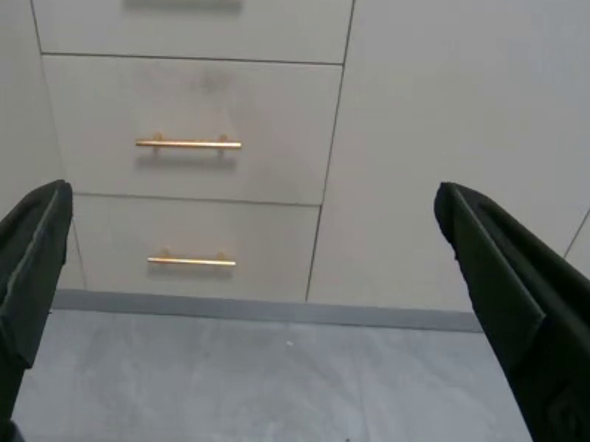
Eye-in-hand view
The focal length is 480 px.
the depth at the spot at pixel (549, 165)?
around 75.6 centimeters

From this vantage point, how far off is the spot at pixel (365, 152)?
around 71.0 centimeters

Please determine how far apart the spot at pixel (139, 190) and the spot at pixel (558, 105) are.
around 60.1 centimeters

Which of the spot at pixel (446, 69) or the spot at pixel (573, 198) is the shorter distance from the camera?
the spot at pixel (446, 69)

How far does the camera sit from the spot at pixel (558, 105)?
around 69.8 centimeters

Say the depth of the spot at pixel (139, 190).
around 72.0 centimeters

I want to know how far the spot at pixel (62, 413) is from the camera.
around 77.2 centimeters

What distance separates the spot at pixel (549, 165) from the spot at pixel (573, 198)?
around 8.0 centimeters

